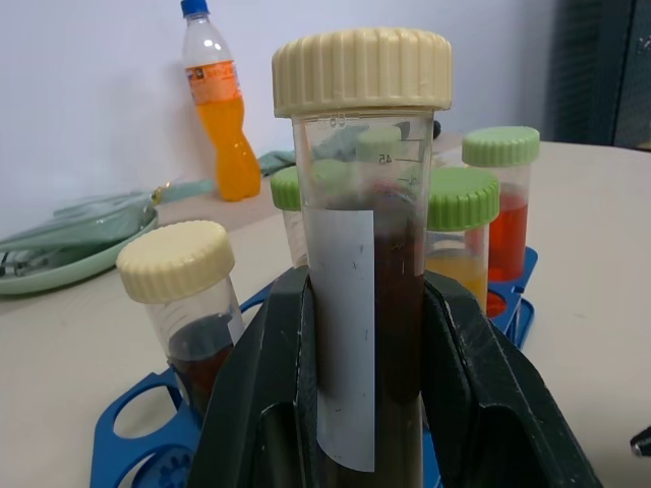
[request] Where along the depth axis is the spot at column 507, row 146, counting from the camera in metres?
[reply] 0.189m
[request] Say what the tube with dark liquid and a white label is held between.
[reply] It is held between the two black jaws of the gripper.
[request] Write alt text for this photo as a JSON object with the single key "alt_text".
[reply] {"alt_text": "A black gripper holds a cream-capped tube of dark liquid above a table with a blue rack, other capped tubes and a bottle of orange drink."}
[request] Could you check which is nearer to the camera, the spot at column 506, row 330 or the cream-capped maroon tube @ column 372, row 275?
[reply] The cream-capped maroon tube @ column 372, row 275
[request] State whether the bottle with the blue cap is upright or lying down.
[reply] Standing upright
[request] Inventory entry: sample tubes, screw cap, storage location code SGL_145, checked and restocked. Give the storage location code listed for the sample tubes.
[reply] The storage location code for the sample tubes is SGL_145.
